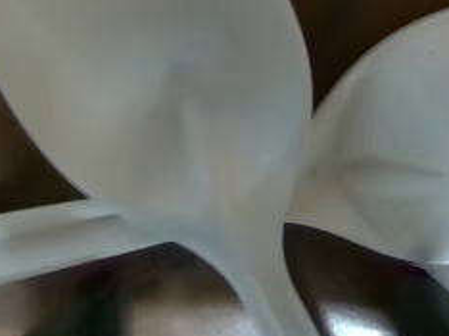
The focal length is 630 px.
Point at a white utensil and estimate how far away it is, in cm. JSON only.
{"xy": [129, 12], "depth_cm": 7.6}
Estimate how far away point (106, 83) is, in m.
0.08
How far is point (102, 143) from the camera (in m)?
0.08
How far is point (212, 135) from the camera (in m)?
0.08
